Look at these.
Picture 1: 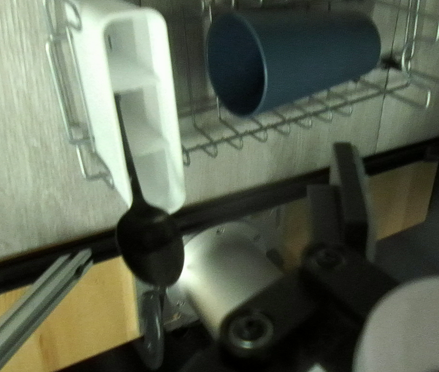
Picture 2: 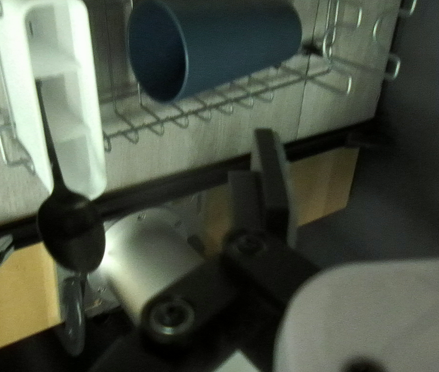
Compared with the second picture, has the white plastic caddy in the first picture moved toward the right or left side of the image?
right
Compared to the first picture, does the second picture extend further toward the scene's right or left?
right
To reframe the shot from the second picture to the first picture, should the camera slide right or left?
left
